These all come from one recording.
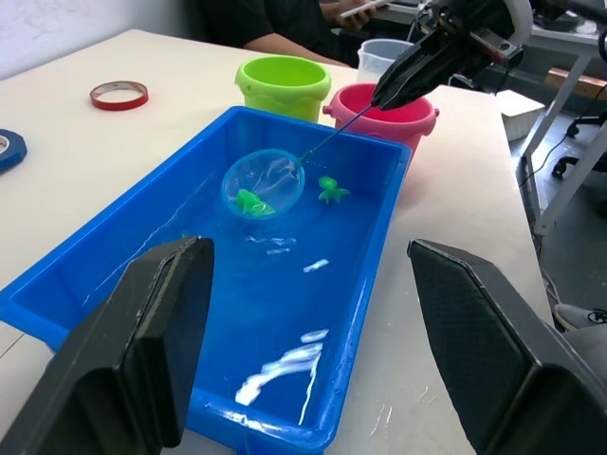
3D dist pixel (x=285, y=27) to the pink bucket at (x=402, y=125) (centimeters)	76.8
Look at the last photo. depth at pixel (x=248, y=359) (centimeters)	24.4
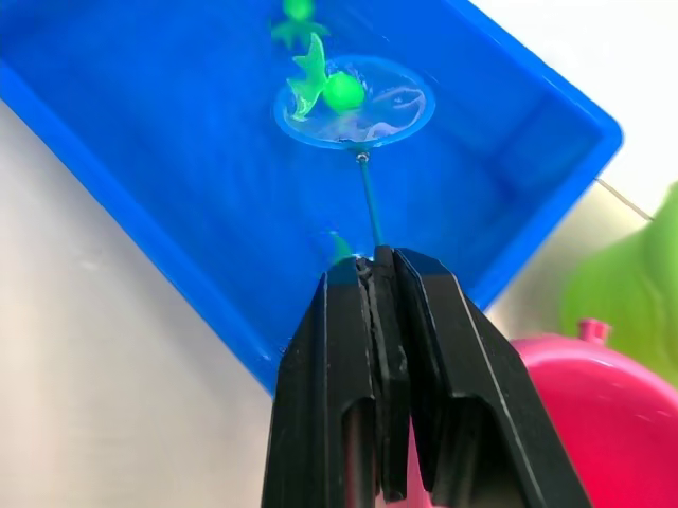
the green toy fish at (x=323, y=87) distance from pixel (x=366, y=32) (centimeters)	5.3
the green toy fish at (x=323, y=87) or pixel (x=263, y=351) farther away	green toy fish at (x=323, y=87)
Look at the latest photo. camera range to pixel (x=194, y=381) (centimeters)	20.1
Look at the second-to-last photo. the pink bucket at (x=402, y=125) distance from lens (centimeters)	35.7
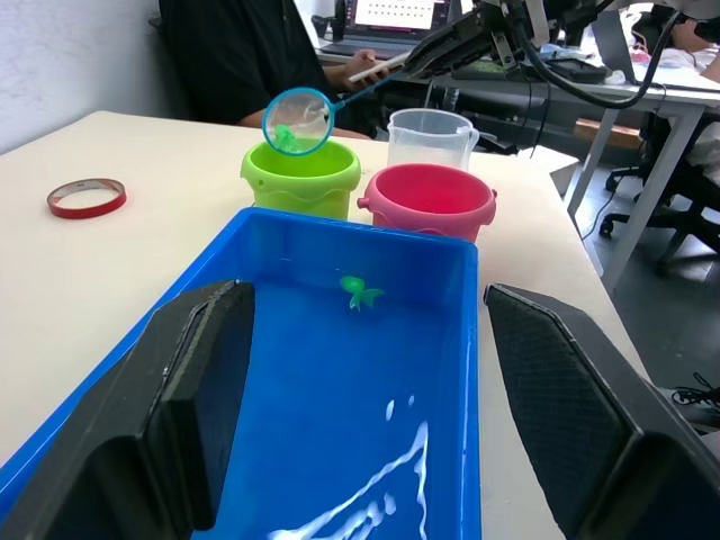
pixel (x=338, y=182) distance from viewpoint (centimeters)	42.2
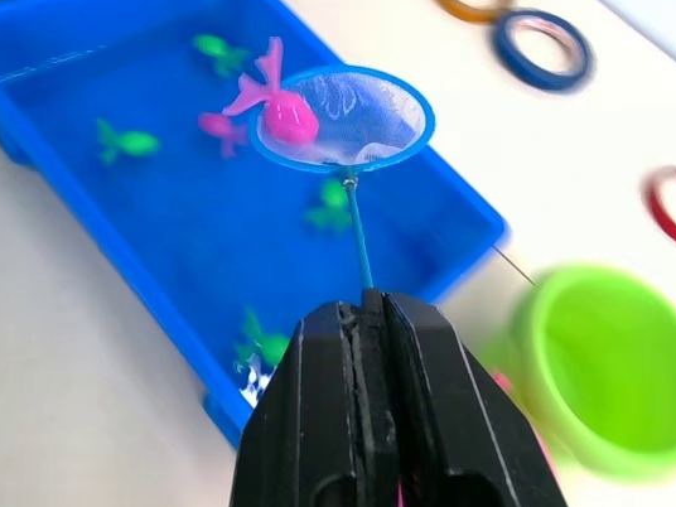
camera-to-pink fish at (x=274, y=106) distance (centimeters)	21.2
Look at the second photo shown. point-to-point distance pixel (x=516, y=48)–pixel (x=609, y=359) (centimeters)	16.5
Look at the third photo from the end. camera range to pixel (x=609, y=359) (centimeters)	13.7
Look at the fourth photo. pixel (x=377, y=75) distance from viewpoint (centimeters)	21.7
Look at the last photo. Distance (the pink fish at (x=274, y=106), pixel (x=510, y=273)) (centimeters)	21.5
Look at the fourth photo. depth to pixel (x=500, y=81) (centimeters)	46.7
